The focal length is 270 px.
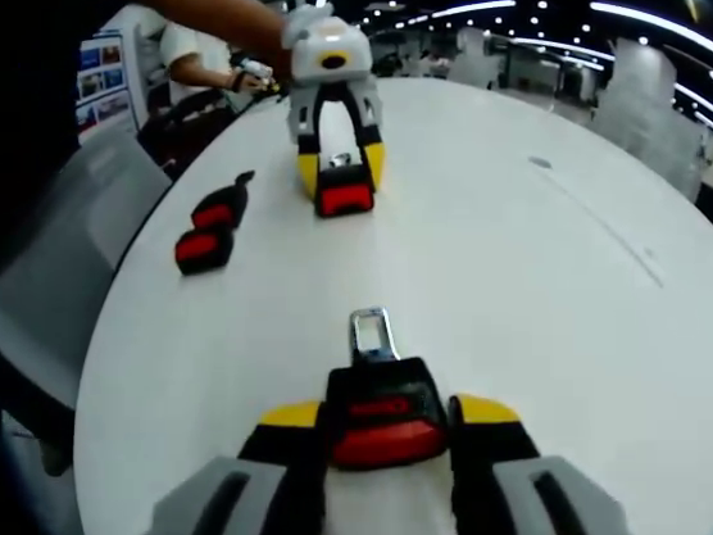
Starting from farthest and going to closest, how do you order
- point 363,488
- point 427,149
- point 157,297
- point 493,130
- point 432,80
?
point 432,80 > point 493,130 > point 427,149 > point 157,297 > point 363,488

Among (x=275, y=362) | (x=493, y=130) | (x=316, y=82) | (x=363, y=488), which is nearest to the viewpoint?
(x=363, y=488)

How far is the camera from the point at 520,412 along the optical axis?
4.13 inches

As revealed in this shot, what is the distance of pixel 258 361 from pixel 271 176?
0.886 ft

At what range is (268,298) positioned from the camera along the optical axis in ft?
0.600

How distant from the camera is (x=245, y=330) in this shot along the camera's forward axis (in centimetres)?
16.5

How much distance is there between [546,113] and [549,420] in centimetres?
103.3

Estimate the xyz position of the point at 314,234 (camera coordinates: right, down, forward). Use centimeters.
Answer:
(-3.6, -2.9, 23.0)

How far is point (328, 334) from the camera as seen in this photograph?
0.156 m

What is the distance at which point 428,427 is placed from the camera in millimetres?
85

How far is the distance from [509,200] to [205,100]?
1.299 m

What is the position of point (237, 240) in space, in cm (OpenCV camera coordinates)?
(-11.3, -2.6, 24.0)

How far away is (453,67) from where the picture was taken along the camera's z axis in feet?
4.273

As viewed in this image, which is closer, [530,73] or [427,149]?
[427,149]

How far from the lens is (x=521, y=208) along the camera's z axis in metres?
0.232

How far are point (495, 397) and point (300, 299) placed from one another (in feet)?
0.440

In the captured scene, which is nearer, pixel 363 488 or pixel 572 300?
pixel 363 488

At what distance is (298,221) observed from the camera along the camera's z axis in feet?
0.813

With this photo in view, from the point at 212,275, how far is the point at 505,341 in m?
0.227

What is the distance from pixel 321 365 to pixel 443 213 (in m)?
0.169

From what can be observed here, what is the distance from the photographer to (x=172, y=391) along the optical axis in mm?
134

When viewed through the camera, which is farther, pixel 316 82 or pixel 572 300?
pixel 316 82

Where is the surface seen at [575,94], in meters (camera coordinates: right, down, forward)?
(4.240, -3.622, 3.194)
